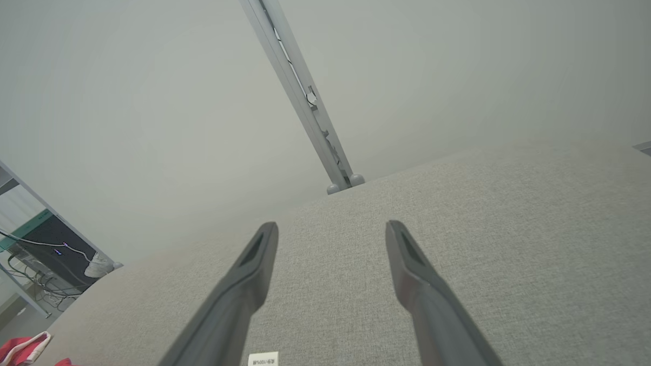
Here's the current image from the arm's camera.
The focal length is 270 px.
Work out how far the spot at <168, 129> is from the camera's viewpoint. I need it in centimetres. 71.4 centimetres.
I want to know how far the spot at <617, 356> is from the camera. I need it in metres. 0.136 metres.
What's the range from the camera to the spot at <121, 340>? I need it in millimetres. 339 millimetres.
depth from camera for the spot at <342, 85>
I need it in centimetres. 63.2 centimetres.
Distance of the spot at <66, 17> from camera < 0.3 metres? No.
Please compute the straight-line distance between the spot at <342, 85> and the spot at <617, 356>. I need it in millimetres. 607 millimetres.
